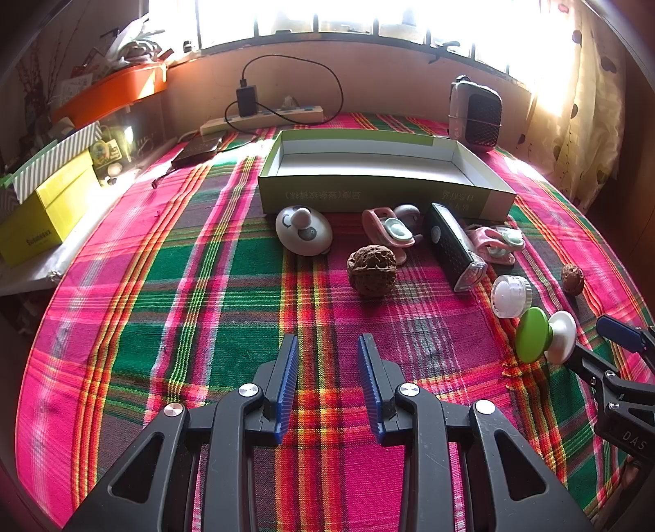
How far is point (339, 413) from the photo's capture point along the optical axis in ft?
0.343

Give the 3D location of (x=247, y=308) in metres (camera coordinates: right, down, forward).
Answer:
(-0.047, 0.018, 0.144)

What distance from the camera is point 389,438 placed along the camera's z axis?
64 millimetres

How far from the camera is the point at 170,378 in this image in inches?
4.39

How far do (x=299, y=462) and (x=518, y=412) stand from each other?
118 millimetres

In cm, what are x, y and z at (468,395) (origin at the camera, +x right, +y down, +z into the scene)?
(7.3, 6.1, 10.6)

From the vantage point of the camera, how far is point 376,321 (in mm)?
139

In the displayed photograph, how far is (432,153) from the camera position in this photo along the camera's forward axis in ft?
0.967

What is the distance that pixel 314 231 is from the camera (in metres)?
0.166

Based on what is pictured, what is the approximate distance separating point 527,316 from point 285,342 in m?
0.137

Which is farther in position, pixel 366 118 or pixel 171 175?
pixel 366 118

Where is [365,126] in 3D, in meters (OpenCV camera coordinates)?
(0.074, -0.294, 0.424)

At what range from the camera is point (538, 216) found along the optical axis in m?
0.229

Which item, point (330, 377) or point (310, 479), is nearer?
point (310, 479)

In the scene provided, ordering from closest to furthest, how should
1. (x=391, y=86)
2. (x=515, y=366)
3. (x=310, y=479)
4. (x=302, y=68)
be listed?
(x=310, y=479), (x=515, y=366), (x=302, y=68), (x=391, y=86)

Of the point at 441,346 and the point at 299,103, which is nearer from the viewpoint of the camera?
the point at 441,346

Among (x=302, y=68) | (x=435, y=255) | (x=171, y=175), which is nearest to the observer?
(x=435, y=255)

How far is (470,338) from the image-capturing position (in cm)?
12.9

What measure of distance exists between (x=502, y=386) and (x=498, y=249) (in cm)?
10.5

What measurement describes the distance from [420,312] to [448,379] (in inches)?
1.75

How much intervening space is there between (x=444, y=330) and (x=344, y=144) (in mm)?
261

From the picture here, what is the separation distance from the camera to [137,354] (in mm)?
119

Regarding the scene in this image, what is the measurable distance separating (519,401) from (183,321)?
0.672 feet
